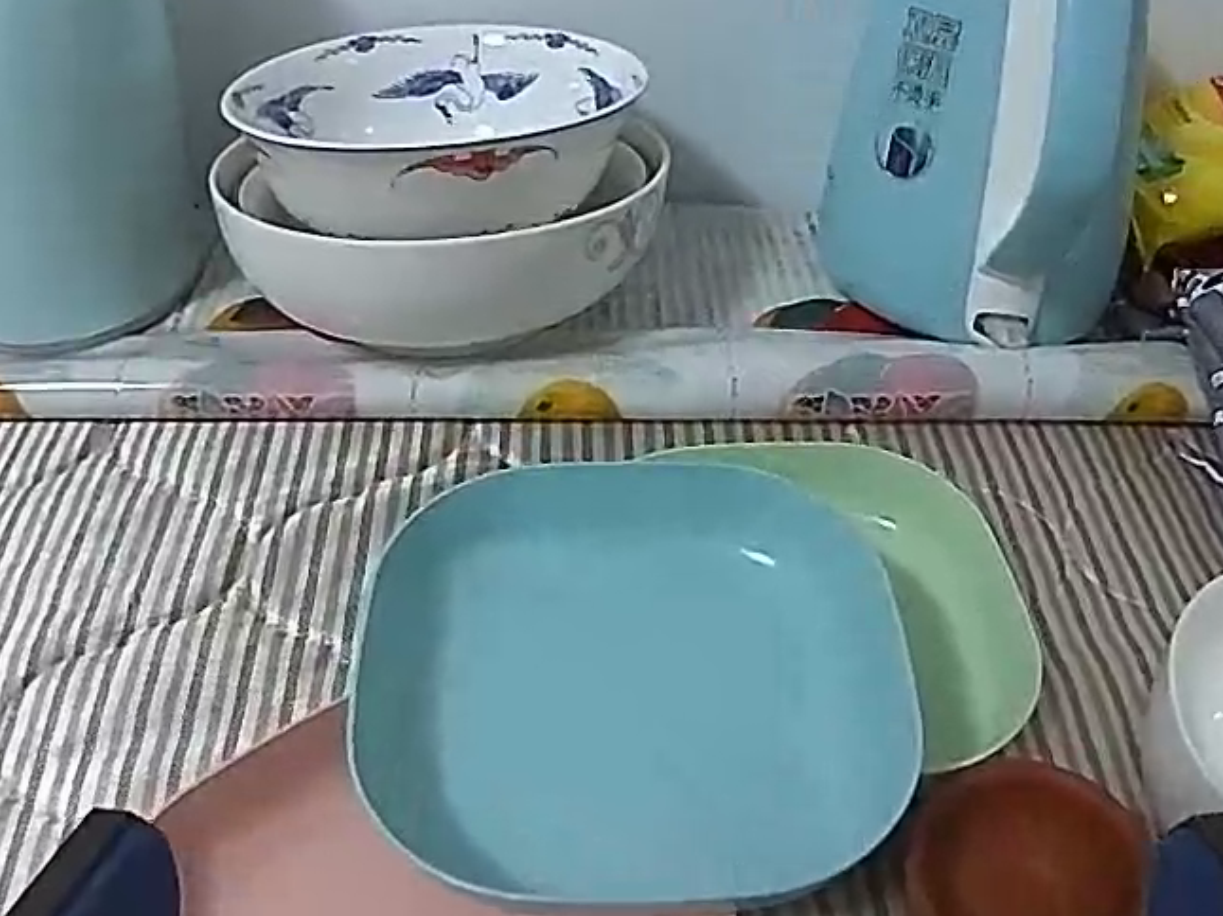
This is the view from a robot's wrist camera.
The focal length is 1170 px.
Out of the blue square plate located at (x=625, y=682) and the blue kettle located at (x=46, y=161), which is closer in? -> the blue square plate
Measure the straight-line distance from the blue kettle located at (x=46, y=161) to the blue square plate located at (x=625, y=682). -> 32.6 cm
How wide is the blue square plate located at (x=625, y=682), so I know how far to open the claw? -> 14.5 cm
